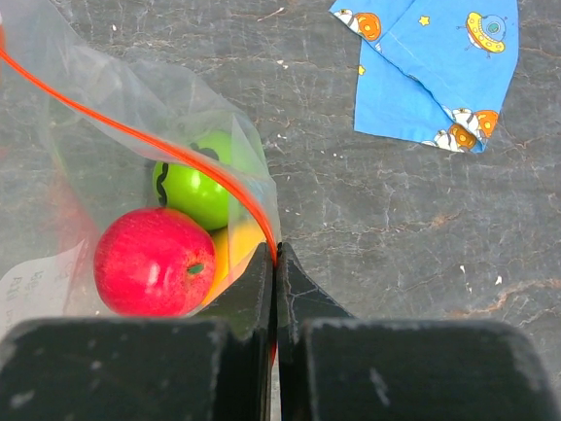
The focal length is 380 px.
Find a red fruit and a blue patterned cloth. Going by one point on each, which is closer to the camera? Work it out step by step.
Red fruit: at (154, 256), depth: about 23.5 cm
Blue patterned cloth: at (437, 28), depth: about 42.6 cm
Compare the depths: 23.5 < 42.6
Closer: red fruit
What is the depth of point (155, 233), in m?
0.242
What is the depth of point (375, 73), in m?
0.410
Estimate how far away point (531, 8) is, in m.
0.476
